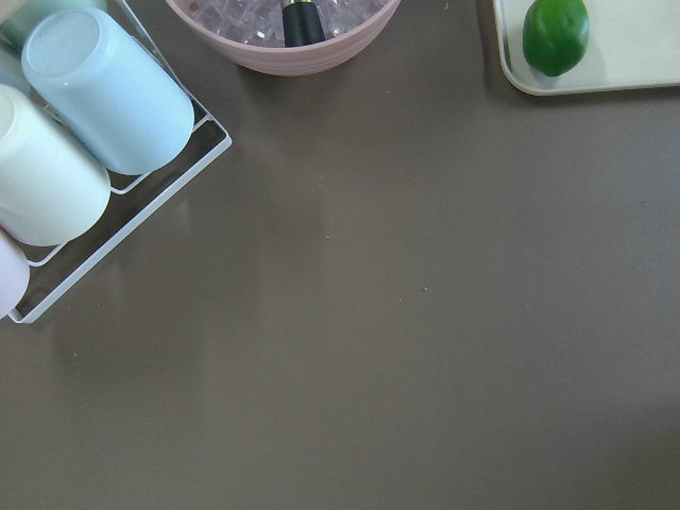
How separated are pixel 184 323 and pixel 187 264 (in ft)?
0.158

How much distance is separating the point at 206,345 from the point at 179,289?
0.167 feet

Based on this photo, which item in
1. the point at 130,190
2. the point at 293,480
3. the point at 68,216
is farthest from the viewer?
the point at 130,190

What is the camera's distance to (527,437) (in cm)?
37.9

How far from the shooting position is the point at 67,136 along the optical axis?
0.298m

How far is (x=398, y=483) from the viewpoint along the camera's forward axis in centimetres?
37.4

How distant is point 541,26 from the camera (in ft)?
1.248

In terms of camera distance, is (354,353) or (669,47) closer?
(354,353)

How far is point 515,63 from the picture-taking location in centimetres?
42.4

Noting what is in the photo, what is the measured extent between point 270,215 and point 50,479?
26.5 centimetres

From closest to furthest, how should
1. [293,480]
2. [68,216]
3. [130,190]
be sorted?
[68,216] → [293,480] → [130,190]

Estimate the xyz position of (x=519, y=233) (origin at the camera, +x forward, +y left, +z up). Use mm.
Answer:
(404, -146, 20)

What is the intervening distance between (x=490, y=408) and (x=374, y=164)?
8.52 inches

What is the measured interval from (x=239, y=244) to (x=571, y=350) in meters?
0.277

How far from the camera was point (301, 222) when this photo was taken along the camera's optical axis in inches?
16.05

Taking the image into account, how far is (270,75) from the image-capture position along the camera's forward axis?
0.428 metres

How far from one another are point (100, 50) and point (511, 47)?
0.328m

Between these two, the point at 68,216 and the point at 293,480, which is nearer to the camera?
the point at 68,216

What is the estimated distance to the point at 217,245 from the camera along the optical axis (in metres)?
0.405

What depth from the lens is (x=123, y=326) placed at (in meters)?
0.395

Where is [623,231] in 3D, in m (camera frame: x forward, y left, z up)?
(0.404, -0.231, 0.022)

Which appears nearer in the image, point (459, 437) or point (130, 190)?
point (459, 437)

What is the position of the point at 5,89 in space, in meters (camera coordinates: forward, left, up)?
(0.270, 0.184, 0.093)
